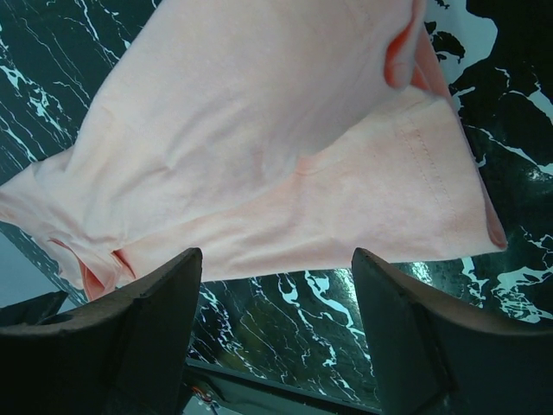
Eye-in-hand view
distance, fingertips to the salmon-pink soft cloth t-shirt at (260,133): 8.7 centimeters
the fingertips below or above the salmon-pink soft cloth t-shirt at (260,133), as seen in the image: below
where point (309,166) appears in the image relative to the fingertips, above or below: above
